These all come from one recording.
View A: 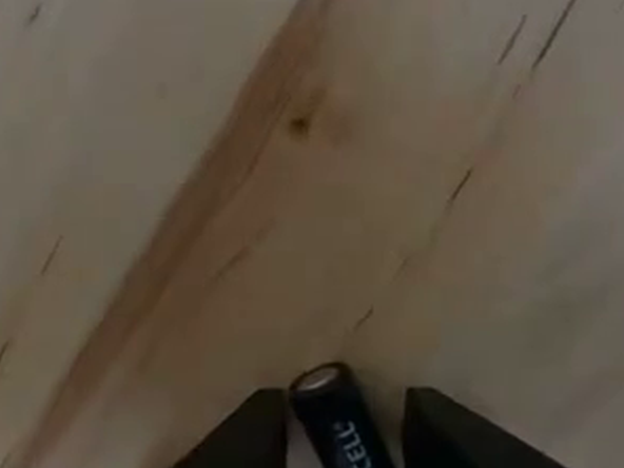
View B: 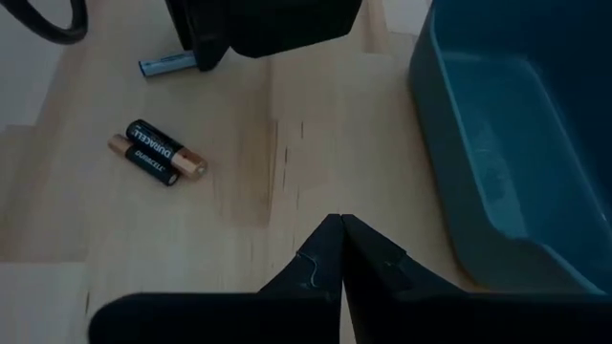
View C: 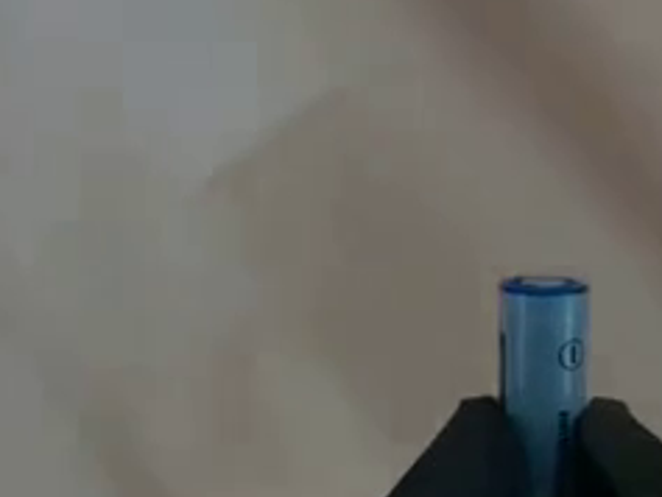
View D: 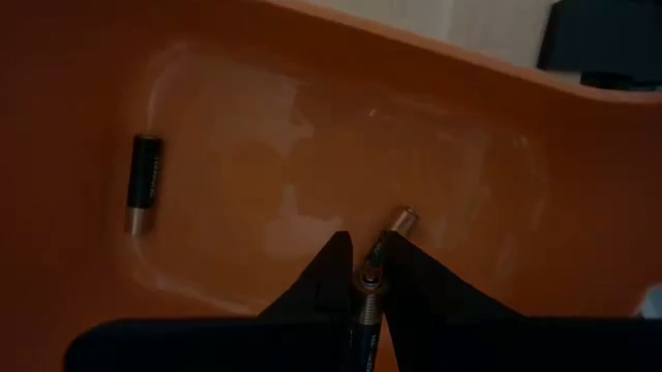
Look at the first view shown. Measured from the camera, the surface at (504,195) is four inches away.
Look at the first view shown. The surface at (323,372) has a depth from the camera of four inches.
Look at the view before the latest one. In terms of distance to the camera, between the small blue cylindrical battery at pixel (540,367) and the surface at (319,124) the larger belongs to the surface at (319,124).
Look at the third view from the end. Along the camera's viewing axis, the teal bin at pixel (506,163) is eight inches out.
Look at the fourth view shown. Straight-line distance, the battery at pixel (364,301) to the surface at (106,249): five inches.
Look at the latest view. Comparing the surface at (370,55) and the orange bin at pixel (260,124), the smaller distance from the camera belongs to the surface at (370,55).
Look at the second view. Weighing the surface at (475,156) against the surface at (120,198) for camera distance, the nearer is the surface at (120,198).
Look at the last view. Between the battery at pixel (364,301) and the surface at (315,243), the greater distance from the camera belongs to the surface at (315,243).
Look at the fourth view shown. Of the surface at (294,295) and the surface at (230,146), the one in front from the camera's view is the surface at (294,295).
